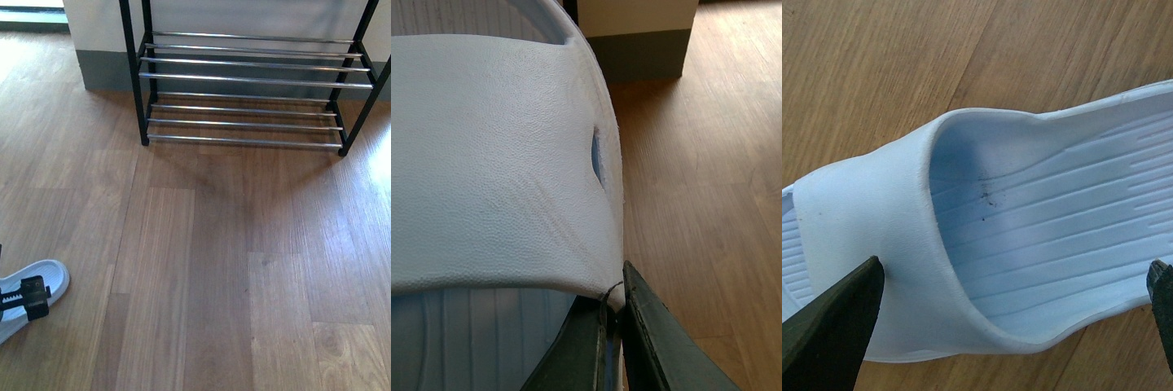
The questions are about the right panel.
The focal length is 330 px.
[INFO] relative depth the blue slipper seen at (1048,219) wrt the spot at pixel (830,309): 6.5 cm
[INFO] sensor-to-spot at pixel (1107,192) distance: 13.4 cm
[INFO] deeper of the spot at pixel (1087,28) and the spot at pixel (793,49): the spot at pixel (793,49)
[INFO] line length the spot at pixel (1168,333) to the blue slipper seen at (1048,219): 6.2 cm
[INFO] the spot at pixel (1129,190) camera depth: 13.2 cm
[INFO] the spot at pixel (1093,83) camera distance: 14.7 cm
